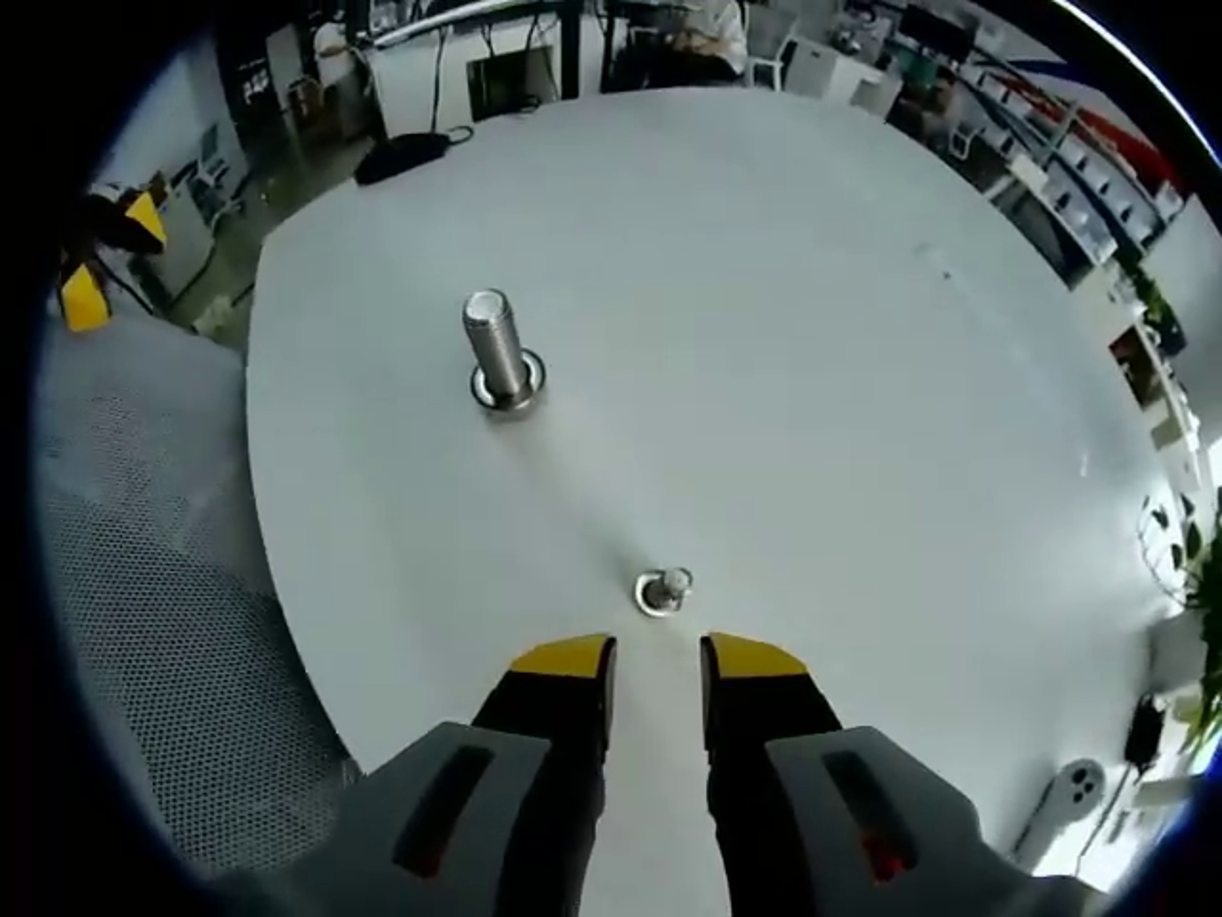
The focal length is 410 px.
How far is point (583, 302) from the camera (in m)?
0.23
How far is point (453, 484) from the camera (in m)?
0.18
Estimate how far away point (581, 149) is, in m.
0.32
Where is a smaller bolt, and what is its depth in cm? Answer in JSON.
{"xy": [663, 591], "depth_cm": 16.7}
